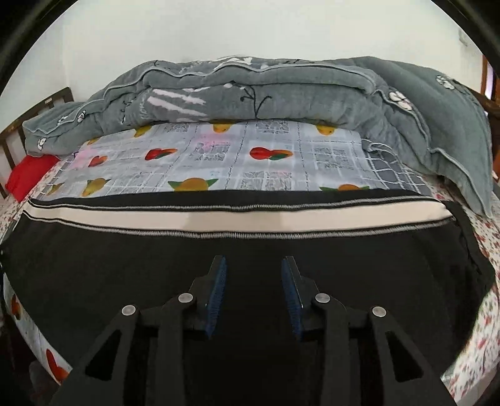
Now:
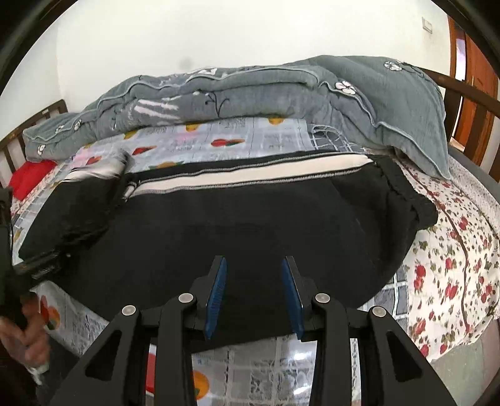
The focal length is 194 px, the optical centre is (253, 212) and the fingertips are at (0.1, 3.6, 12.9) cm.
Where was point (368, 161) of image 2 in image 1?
[447, 215]
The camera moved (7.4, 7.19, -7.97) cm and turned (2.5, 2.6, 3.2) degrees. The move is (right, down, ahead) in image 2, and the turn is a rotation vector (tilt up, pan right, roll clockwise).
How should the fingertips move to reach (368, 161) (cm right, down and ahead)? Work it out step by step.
Match in image 1: (447, 215)
Lens distortion: too large to triangulate
Estimated depth ≈ 24.5 cm
Right of the camera ≈ 17.1 cm
Down from the camera ≈ -7.6 cm
From the fingertips = (right, down, depth) - fingertips = (17.1, -7.6, 24.5) - (0.1, 3.6, 12.9) = (17.0, -11.2, 11.6) cm
If I closed now, would that point be between the fingertips? no
